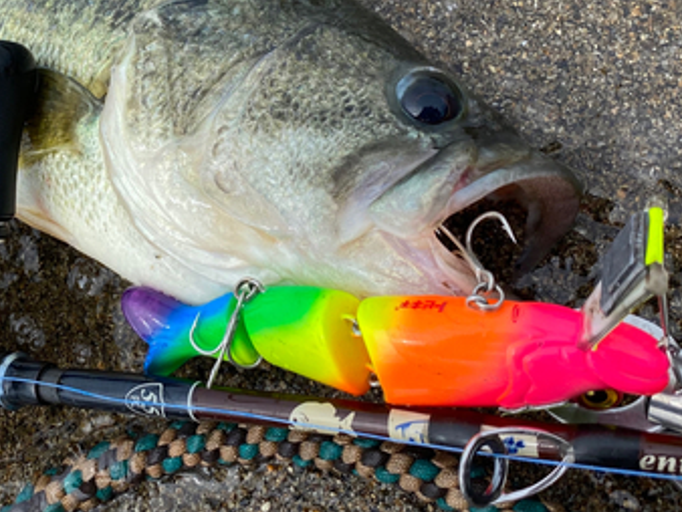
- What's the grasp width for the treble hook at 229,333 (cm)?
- I'd put it at 2.1 centimeters.
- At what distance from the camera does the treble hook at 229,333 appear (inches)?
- I'd say 10.8 inches.
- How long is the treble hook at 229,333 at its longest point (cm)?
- 3.1 centimeters or so.
